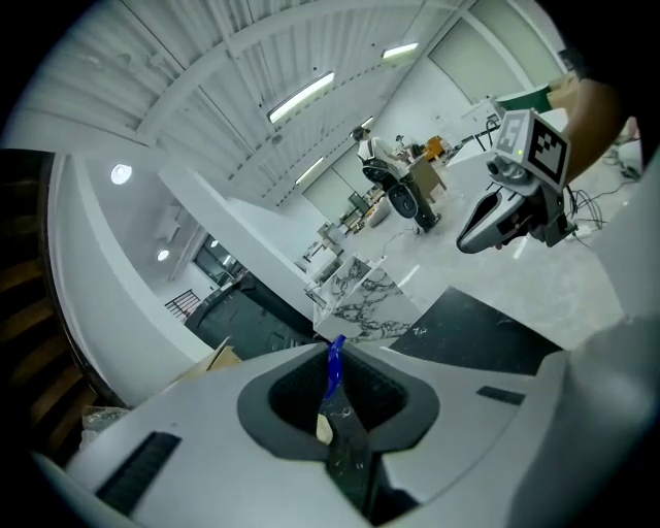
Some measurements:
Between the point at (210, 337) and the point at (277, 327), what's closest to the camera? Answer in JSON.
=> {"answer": "point at (210, 337)"}
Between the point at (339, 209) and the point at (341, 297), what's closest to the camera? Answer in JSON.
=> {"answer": "point at (341, 297)"}
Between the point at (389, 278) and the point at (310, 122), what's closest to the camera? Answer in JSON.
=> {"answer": "point at (389, 278)"}
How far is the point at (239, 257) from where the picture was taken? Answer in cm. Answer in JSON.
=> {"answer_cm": 112.6}
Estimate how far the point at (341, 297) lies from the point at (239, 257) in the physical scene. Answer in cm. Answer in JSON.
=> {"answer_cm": 86.6}
